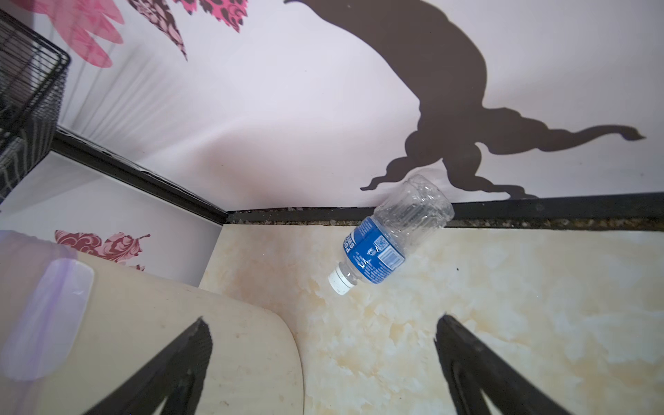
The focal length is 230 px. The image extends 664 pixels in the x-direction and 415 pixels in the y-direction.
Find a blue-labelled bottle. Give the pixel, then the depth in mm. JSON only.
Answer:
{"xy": [380, 247], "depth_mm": 257}

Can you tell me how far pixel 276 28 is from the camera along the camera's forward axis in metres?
0.183

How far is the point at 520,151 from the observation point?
0.728ft

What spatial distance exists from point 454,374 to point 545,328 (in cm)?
18.8

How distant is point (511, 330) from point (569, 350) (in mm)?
36

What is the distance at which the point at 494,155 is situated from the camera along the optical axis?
0.768ft

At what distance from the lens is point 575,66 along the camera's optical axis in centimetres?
15.7

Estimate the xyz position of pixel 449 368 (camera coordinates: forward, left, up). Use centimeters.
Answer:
(8.7, -4.7, -6.0)

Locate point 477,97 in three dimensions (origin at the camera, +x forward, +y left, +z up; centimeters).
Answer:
(19.3, -12.9, 7.7)

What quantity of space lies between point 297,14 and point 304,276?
0.320 meters

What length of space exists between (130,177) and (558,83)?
67.4cm

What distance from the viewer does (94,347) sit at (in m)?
0.156

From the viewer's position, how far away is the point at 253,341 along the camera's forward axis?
271mm

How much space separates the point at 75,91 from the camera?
12.39 inches

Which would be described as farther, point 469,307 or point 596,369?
point 469,307

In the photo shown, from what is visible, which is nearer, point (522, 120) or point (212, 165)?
point (522, 120)

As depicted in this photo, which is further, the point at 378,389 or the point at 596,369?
the point at 378,389

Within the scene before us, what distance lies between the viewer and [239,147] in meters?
0.347
